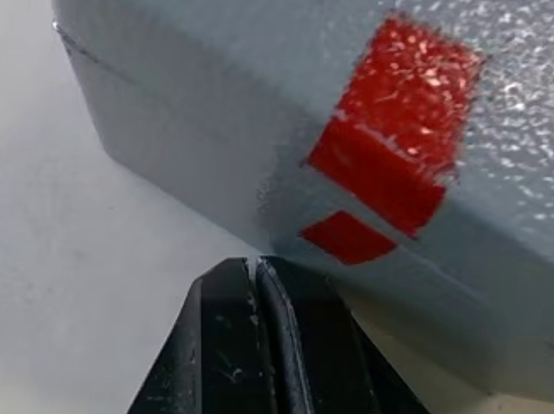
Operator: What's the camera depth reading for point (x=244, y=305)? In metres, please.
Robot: Approx. 0.078m.
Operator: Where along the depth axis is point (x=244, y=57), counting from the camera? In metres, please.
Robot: Approx. 0.055m.
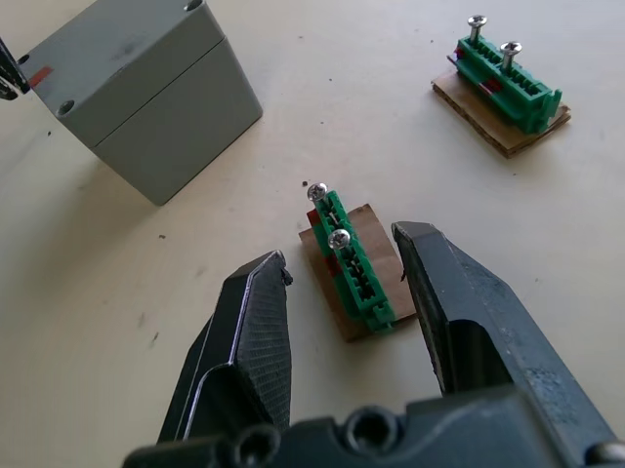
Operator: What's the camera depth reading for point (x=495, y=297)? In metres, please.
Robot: Approx. 0.065m.
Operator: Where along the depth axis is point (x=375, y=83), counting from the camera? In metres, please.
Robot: Approx. 0.180m.
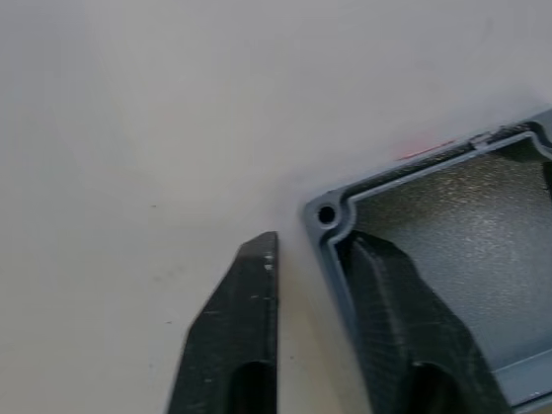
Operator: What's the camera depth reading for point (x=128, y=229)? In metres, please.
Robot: Approx. 0.102m.
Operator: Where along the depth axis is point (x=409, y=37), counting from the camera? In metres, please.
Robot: Approx. 0.099m.
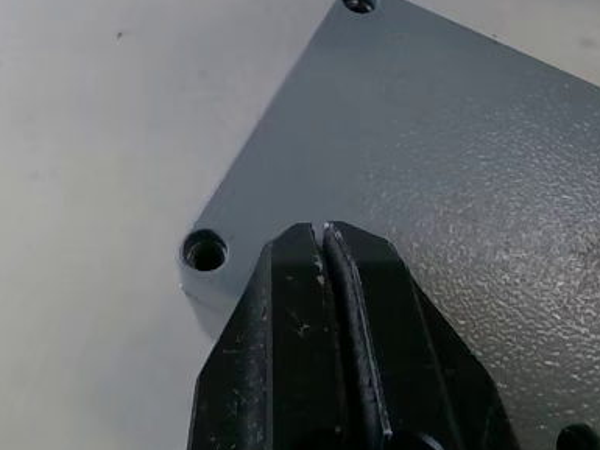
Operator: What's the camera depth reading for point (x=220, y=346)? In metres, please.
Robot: Approx. 0.069m.
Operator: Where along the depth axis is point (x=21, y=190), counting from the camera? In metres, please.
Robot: Approx. 0.159m.
